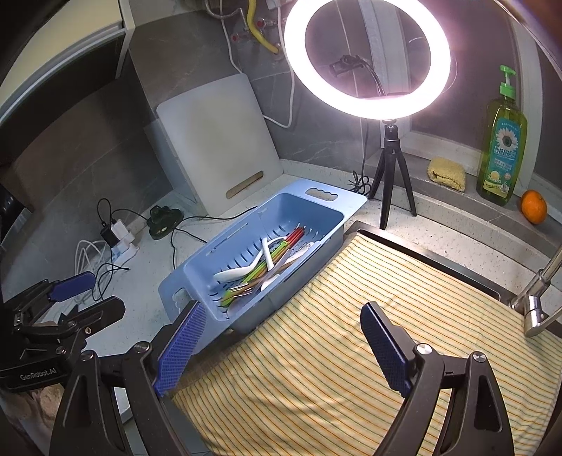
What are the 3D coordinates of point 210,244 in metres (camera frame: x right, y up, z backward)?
(-0.135, -0.001, -0.393)

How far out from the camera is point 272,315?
32.8 cm

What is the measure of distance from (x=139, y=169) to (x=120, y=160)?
8.7 cm

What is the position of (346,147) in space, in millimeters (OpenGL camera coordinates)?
(156, 234, -474)

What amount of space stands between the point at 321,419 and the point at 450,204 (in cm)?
45.5

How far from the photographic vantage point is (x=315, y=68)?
0.864ft

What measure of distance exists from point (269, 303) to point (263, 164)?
0.46 metres

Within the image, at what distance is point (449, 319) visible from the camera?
8.91 inches

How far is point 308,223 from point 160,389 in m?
0.42

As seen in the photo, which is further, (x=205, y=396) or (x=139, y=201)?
(x=139, y=201)

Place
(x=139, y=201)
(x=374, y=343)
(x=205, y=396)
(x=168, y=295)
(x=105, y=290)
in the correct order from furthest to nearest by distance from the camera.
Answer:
(x=139, y=201), (x=105, y=290), (x=168, y=295), (x=205, y=396), (x=374, y=343)

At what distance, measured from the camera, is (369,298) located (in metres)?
0.29

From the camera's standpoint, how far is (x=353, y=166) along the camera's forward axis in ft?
1.63

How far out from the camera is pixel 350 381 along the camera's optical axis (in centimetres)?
21.8

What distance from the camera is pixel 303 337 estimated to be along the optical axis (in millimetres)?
274

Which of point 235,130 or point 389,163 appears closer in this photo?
point 389,163

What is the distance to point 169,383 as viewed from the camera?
0.06 m

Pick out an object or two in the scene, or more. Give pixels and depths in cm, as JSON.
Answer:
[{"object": "blue slotted basket", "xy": [225, 256], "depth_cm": 42.1}, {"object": "yellow striped cloth", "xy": [333, 345], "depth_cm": 25.7}]
